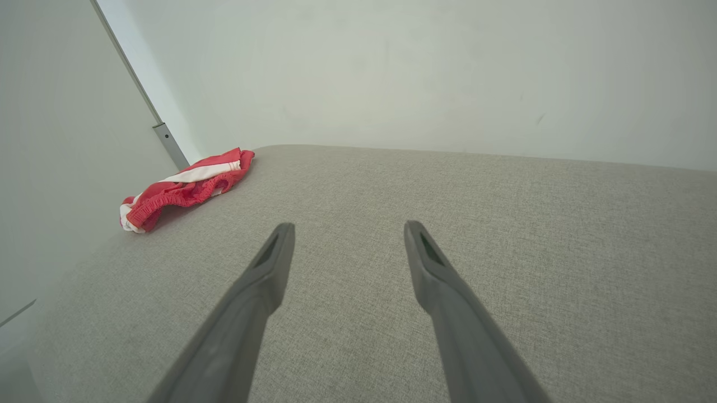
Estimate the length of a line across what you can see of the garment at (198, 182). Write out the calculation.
Actual size ≈ 22.8 cm
Endpoints: (120, 223), (254, 154)
Size in the image = √((254 − 120)² + (223 − 154)²) = 151 px
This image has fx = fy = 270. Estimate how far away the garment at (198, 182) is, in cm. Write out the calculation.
Depth = focal length × actual size ÷ size in the image = 270 × 22.8 ÷ 151 = 40.8 cm
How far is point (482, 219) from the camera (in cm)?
24.8
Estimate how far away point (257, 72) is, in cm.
69.9
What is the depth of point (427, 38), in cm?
46.5
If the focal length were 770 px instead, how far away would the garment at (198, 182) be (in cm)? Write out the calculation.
Depth = focal length × actual size ÷ size in the image = 770 × 22.8 ÷ 151 = 116.3 cm
